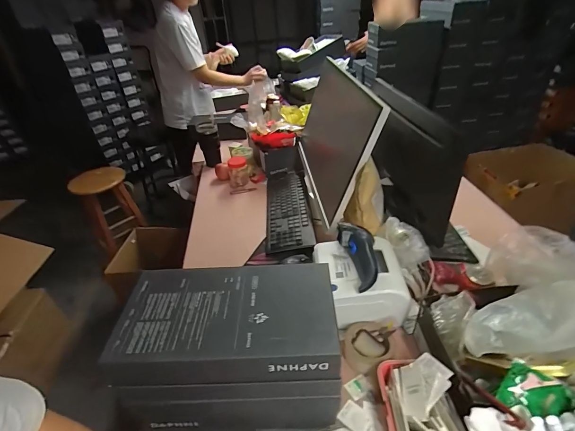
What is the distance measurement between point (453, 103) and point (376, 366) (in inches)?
59.45

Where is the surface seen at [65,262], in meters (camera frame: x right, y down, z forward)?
(-1.321, 0.283, 1.899)

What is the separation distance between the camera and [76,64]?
1.773 metres

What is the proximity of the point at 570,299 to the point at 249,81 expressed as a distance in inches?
60.38

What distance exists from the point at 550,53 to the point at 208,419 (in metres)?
1.998

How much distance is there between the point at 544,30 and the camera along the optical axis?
150.2cm

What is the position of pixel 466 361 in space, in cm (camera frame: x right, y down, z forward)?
(31.9, 26.0, 56.7)

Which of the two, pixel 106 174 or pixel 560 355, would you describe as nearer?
pixel 560 355

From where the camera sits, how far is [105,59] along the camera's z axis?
183.8 cm

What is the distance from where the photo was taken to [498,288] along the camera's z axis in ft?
2.086

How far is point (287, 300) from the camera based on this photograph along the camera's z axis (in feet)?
1.436

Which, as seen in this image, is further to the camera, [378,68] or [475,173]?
[475,173]

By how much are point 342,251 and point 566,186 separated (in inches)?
53.03

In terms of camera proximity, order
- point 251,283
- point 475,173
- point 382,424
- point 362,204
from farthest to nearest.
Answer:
point 475,173, point 362,204, point 382,424, point 251,283

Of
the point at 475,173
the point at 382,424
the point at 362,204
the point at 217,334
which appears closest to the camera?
the point at 217,334

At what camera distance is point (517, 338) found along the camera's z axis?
1.573ft

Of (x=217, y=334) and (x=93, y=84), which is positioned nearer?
(x=217, y=334)

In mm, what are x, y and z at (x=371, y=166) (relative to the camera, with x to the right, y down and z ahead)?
(183, -107, 694)

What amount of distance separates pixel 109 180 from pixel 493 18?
1967 millimetres

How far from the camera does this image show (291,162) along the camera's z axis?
124.3 centimetres

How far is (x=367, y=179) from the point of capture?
716mm

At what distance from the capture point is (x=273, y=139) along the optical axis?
119.7 cm

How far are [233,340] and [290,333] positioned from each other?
0.235ft
